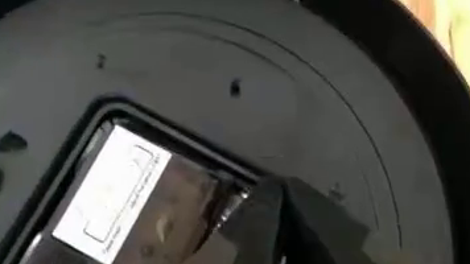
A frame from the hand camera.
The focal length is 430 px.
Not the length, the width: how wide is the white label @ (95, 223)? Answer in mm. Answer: ~21 mm.
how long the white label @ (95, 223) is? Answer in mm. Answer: ~39 mm.
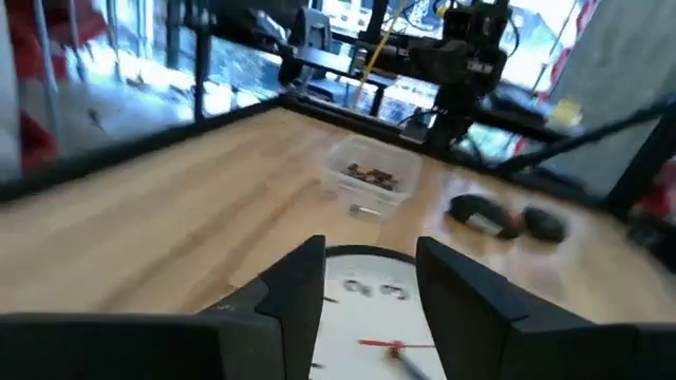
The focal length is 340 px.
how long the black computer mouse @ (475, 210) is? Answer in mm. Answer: ~98 mm.
